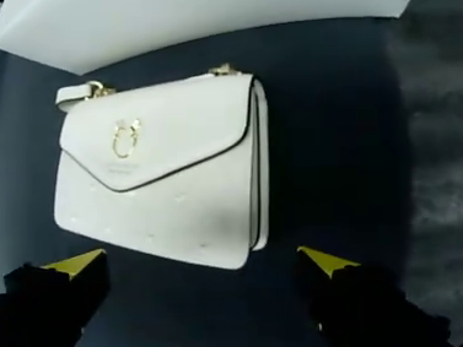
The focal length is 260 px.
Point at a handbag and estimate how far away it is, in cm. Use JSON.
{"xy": [163, 164], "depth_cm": 17.5}
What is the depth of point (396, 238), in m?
0.15
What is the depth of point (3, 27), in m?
0.17
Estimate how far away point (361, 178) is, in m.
0.17
